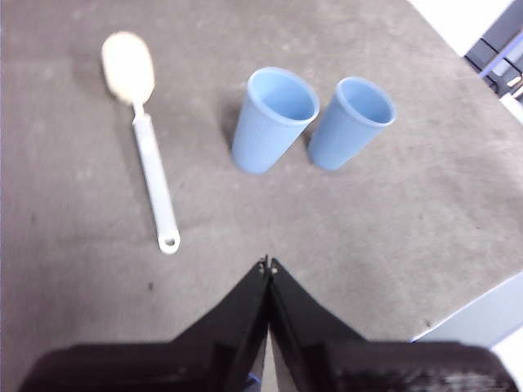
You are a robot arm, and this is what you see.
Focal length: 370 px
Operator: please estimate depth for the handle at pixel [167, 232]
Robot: Close to 37 cm.
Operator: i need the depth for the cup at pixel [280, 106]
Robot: Roughly 46 cm from the viewpoint.
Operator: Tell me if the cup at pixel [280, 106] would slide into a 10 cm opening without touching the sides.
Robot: Yes.
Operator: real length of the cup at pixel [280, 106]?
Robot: My estimate is 12 cm.
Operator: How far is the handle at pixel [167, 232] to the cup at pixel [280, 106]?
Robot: Somewhere around 21 cm.
